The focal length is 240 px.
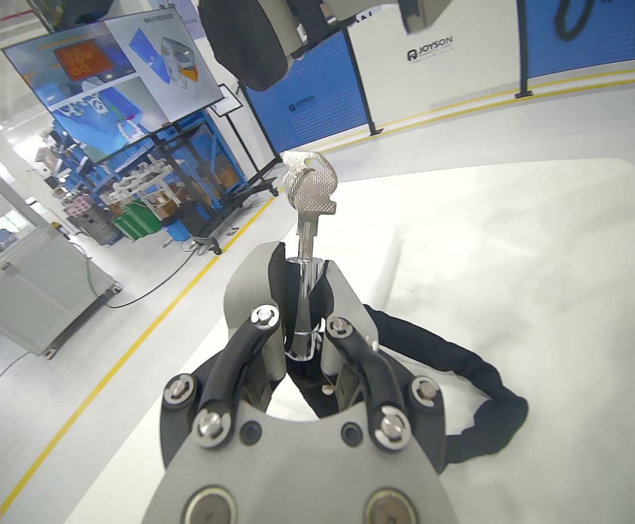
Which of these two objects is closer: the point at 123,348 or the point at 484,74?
the point at 123,348

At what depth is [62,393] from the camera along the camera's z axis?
1566mm

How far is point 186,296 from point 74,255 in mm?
1437

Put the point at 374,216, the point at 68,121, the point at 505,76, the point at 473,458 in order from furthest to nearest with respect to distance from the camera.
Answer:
the point at 505,76, the point at 68,121, the point at 374,216, the point at 473,458

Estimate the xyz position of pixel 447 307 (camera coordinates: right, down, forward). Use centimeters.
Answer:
(17.9, 5.2, 28.9)

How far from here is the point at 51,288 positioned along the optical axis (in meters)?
2.048

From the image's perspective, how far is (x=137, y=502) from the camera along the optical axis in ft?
0.848

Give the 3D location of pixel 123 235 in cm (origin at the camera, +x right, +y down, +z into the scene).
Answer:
(-351.8, -59.5, 451.4)

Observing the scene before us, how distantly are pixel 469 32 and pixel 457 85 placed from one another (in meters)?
0.420

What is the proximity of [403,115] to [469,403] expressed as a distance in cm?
308.1

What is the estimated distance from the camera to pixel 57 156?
3998 millimetres

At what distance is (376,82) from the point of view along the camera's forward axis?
94.59 inches

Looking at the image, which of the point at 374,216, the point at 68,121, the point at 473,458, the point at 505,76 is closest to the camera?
the point at 473,458

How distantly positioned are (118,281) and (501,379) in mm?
3446

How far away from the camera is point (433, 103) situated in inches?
91.95

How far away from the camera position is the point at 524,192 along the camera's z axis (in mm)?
372

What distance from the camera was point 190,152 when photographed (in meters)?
2.235

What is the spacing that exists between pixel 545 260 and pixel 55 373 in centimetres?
297.0

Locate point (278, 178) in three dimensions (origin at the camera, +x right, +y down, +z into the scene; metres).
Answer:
(-0.323, -1.121, 3.032)

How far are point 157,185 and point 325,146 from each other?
6.873 ft

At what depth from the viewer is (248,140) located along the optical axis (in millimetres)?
3216

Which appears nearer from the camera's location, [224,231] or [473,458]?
[473,458]

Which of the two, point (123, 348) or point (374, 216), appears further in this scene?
point (123, 348)
